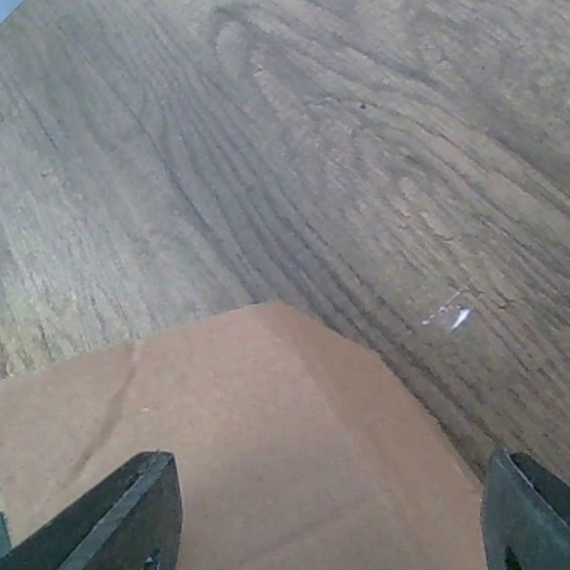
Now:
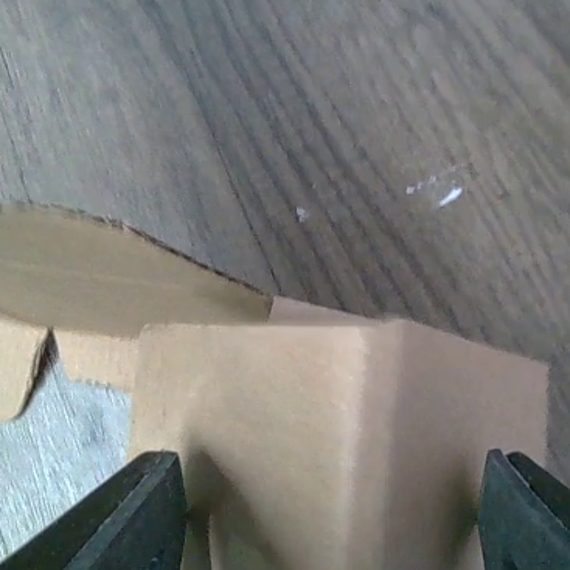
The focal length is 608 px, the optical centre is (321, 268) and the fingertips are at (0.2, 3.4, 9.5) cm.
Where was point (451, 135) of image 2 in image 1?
[449, 264]
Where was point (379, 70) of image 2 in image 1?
[380, 226]
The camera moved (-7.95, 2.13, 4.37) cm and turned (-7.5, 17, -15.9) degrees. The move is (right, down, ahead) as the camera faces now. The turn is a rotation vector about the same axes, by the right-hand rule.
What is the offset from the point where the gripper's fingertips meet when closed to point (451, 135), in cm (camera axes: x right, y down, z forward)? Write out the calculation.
In image 1: (449, 264)
Lens distortion: small
Without the rotation = (449, 264) rotated by (7.5, -17, 15.9) degrees = (276, 195)
Shift in x = 276 − 451 = -175 px
Pixels from centre = 276 − 321 = -45 px
Depth = (focal length × move right − pixels from centre × move ahead) / shift = (608 × (-7.95) − (-45) × 4.37) / (-175) = (-4833.6 − (-196.65)) / (-175) = -4636.95 / (-175) = 26.5 cm
Right of the camera = (x − centre x) × depth / focal length = (451 − 321) × 26.5 / 608 = 5.7 cm
Down from the camera = (y − centre y) × depth / focal length = (135 − 268) × 26.5 / 608 = -5.8 cm
Offset = (right, down, depth) − fingertips = (5.7, -5.8, 26.5) − (0.2, 3.4, 9.5) = (5.5, -9.2, 17.0) cm
Would closing now pinch that exact spot? no
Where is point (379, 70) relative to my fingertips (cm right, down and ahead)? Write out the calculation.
In image 1: (380, 226)
Lens distortion: small
Without the rotation = (380, 226) rotated by (7.5, -17, 15.9) degrees = (220, 137)
Shift in x = 220 − 379 = -159 px
Pixels from centre = 220 − 321 = -101 px
Depth = (focal length × move right − pixels from centre × move ahead) / shift = (608 × (-7.95) − (-101) × 4.37) / (-159) = (-4833.6 − (-441.37)) / (-159) = -4392.23 / (-159) = 27.6 cm
Right of the camera = (x − centre x) × depth / focal length = (379 − 321) × 27.6 / 608 = 2.6 cm
Down from the camera = (y − centre y) × depth / focal length = (70 − 268) × 27.6 / 608 = -9.0 cm
Offset = (right, down, depth) − fingertips = (2.6, -9.0, 27.6) − (0.2, 3.4, 9.5) = (2.4, -12.4, 18.1) cm
Would closing now pinch that exact spot? no
